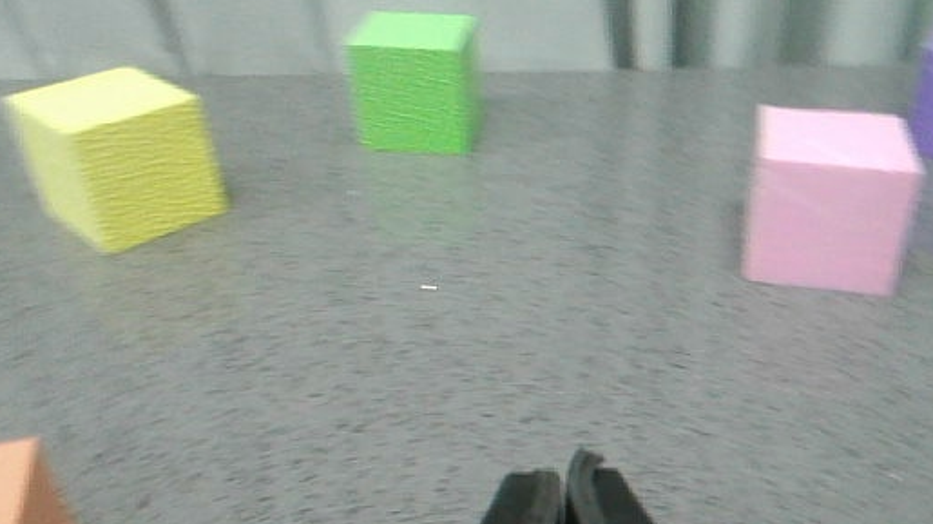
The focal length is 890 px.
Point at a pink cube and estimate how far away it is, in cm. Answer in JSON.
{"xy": [836, 185], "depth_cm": 36.6}
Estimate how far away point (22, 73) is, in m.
0.599
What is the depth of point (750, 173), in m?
0.493
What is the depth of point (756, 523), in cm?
28.1
